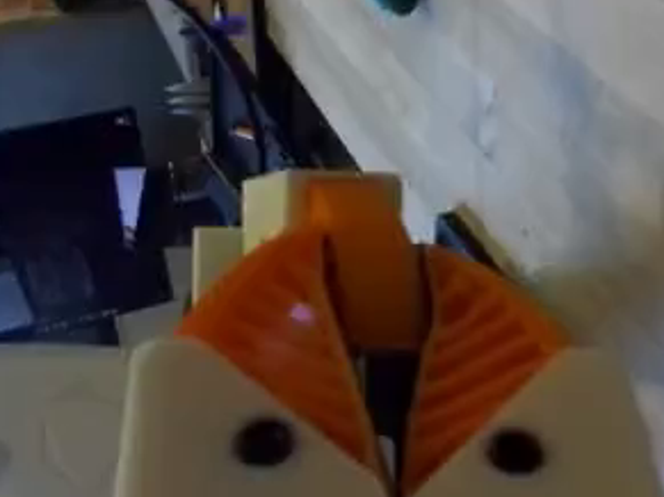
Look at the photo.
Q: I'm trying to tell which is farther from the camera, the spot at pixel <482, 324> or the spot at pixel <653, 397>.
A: the spot at pixel <653, 397>
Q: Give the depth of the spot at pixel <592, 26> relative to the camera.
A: 342 mm
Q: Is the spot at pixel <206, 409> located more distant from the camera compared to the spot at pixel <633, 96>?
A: no
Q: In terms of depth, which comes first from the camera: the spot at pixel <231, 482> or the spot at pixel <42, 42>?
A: the spot at pixel <231, 482>
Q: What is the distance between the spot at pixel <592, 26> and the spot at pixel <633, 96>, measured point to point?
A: 38 mm
